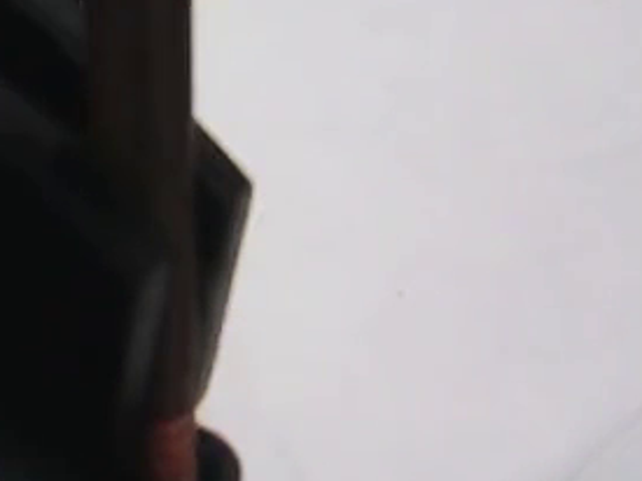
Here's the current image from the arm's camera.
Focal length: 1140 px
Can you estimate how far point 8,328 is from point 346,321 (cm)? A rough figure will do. 32 cm
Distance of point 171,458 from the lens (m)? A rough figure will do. 0.09 m
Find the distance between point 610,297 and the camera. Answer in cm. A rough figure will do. 36 cm
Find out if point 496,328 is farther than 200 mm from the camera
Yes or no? yes
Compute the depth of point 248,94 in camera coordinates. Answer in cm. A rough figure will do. 50 cm
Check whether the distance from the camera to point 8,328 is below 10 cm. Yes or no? yes
